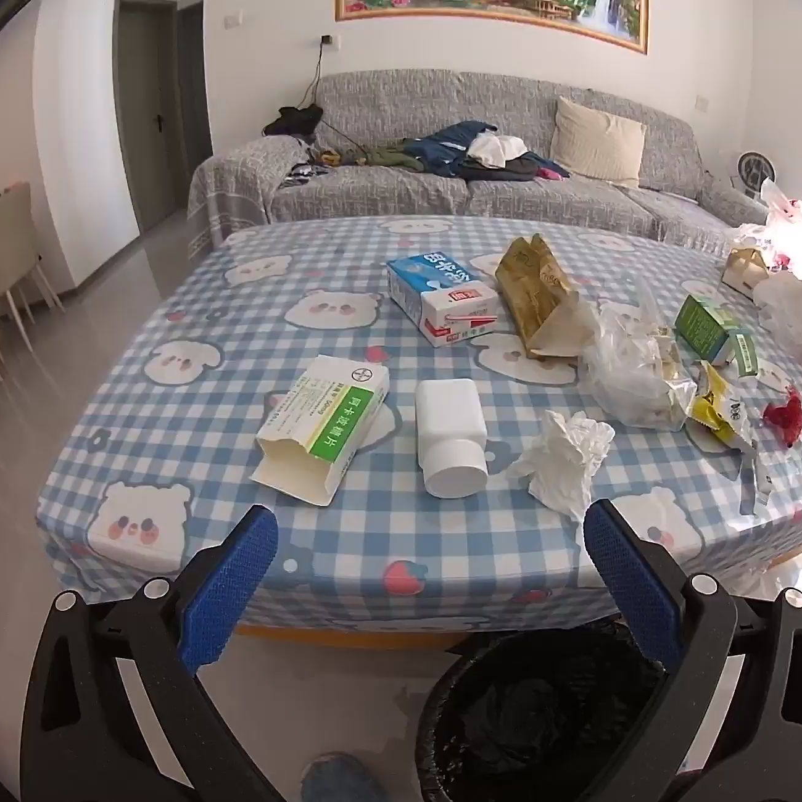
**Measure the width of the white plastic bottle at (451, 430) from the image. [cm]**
around 3.9 centimetres

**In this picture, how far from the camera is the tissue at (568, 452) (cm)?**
around 20.6 centimetres

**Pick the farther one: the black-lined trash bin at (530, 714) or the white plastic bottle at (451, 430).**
the black-lined trash bin

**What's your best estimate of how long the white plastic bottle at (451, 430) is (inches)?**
around 2.9 inches

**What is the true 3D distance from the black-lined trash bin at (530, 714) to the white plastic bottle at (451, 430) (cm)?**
around 53.0 centimetres

